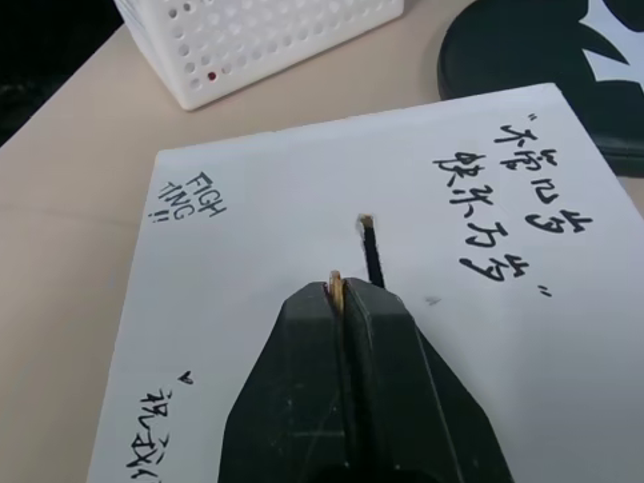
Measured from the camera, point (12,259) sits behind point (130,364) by 245 mm.
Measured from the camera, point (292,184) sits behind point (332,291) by 40 mm.
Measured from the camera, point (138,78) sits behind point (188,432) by 392 mm.
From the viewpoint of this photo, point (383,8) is 459 mm away.
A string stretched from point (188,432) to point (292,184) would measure 73 mm.
